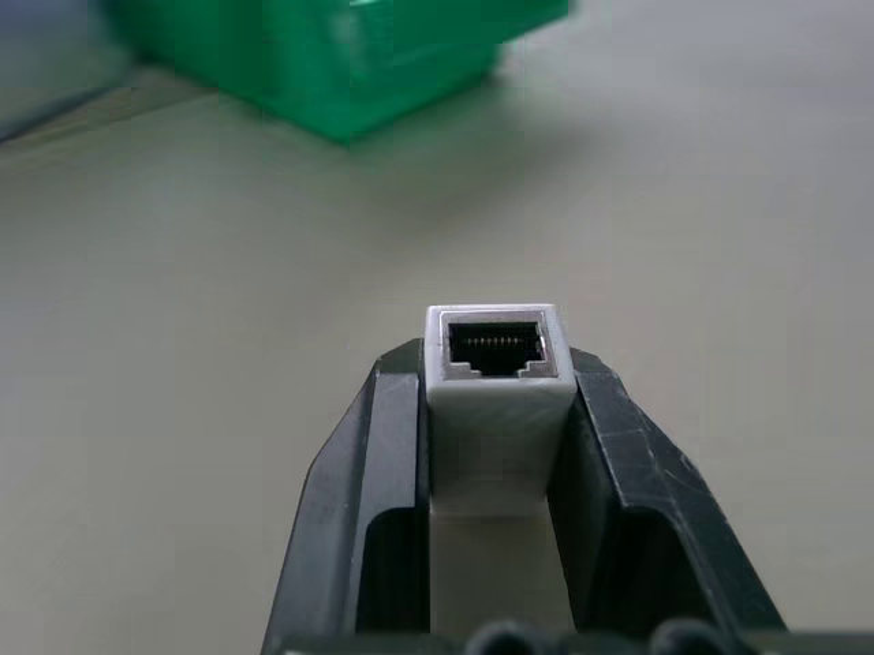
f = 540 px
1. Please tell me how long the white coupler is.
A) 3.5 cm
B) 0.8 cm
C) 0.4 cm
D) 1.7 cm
A)
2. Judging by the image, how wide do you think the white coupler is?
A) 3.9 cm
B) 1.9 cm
B)
